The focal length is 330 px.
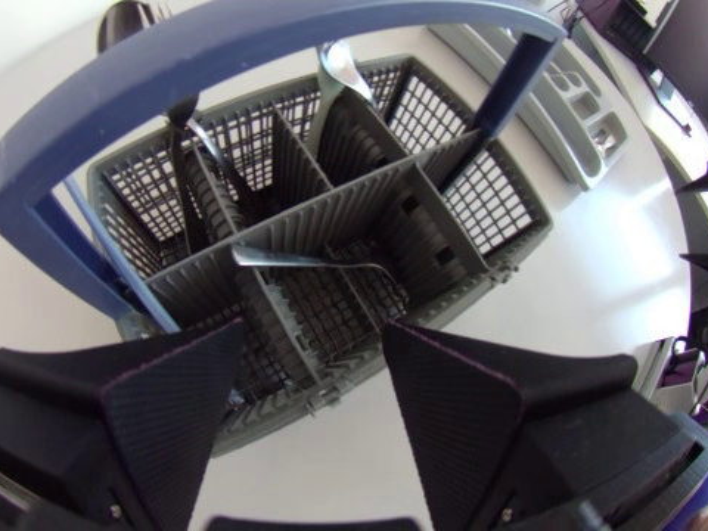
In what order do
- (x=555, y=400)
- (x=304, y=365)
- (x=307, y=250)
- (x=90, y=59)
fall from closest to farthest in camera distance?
(x=555, y=400)
(x=304, y=365)
(x=307, y=250)
(x=90, y=59)

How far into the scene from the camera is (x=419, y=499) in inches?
8.62

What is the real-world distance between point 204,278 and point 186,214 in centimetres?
4.6

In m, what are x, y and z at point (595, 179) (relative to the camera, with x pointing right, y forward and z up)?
(0.313, 0.337, 0.100)

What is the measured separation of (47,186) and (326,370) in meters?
0.12

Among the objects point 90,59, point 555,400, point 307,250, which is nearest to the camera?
point 555,400

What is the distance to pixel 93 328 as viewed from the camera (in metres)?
0.20

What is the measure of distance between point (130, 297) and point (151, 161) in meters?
0.08

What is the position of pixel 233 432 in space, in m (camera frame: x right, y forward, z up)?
(-0.044, 0.113, -0.066)

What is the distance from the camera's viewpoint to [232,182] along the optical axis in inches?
6.76

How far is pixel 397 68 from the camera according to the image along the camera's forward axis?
0.20 meters

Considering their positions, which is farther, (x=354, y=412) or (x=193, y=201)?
(x=354, y=412)

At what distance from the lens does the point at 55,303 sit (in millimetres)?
197

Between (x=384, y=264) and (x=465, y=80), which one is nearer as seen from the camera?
(x=384, y=264)

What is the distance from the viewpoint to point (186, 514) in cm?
6.4

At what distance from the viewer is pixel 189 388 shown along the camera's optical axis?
69mm

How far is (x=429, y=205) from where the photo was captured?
177 millimetres

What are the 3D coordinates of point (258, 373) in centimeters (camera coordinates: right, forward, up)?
(-6.4, 21.7, -7.6)

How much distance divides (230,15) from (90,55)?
0.47 m

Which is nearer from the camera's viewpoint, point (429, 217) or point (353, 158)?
point (429, 217)

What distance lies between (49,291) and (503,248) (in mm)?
350

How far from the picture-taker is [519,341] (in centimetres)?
27.9

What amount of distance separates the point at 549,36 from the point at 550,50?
0.61 inches
